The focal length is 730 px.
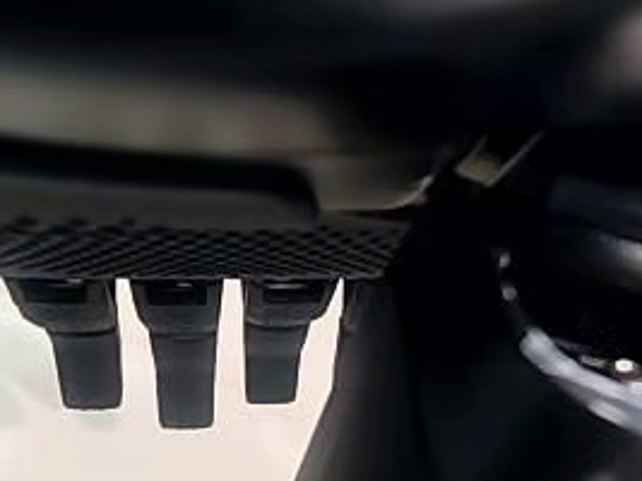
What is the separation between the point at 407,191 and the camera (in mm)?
72

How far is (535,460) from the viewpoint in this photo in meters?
0.067

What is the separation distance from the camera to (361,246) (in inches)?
3.24

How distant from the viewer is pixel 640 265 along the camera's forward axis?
0.072 meters

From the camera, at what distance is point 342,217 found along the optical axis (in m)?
0.075

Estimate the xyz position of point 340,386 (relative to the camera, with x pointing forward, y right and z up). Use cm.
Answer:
(8.7, 0.2, -1.8)

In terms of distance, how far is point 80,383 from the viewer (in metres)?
0.139

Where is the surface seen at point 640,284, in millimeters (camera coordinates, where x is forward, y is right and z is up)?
(73, 31, -5)

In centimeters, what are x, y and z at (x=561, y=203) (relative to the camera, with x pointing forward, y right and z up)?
(7.1, 2.2, 0.3)

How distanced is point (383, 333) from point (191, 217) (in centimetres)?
2.4

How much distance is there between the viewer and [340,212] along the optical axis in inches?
2.87

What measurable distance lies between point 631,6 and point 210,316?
83 millimetres

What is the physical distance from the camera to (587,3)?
56mm

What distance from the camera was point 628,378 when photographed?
0.238ft

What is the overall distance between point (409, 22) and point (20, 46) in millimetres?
28

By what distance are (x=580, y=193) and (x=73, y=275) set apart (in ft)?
0.195

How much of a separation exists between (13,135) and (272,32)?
2.3 centimetres
